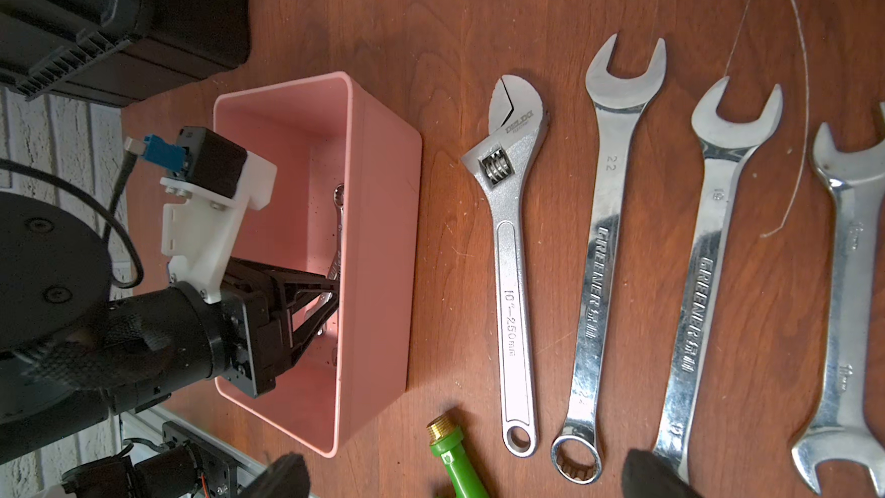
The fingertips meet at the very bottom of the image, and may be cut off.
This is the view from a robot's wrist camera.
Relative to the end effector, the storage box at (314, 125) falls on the left.
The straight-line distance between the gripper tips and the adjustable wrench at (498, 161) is 184 mm.
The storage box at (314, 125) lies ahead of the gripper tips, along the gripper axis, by 251 mm.
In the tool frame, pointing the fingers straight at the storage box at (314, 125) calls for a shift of 137 mm to the left and 70 mm up.
